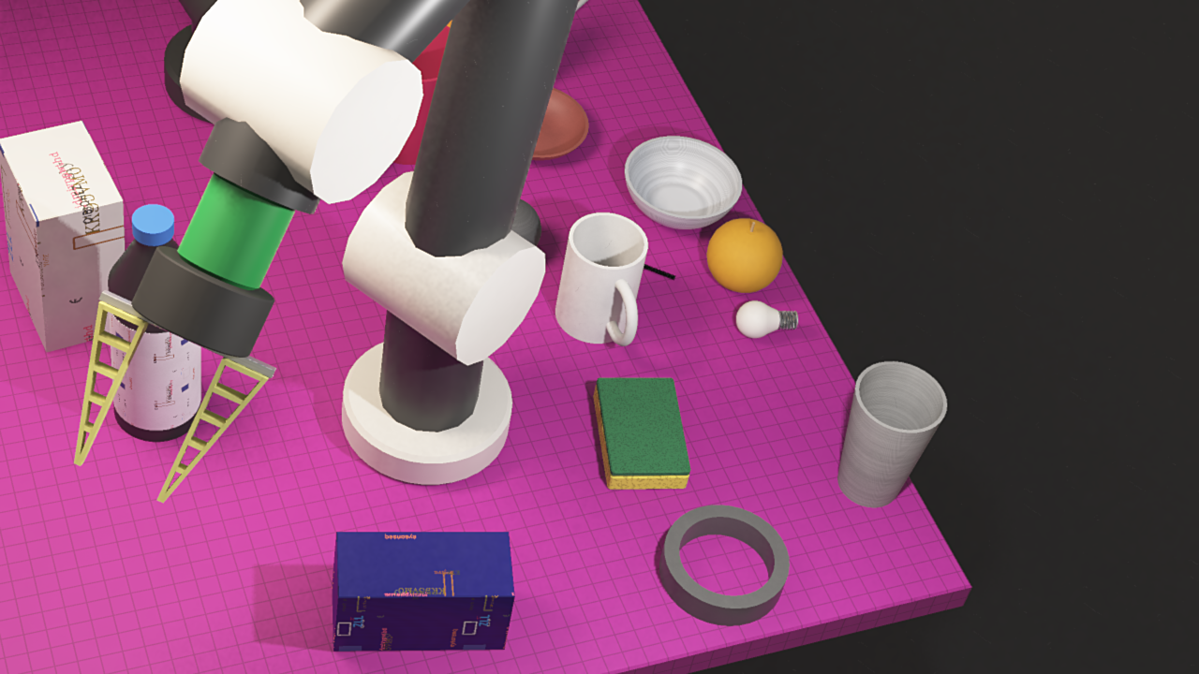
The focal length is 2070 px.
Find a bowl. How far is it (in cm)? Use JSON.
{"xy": [682, 182], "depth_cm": 192.9}
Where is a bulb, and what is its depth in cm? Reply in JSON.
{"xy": [763, 319], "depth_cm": 179.3}
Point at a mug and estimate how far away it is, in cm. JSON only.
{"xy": [599, 289], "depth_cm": 173.5}
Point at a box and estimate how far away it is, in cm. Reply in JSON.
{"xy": [421, 591], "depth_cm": 150.1}
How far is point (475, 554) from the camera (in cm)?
152.9
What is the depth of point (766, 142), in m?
3.312
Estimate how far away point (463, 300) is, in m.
1.502
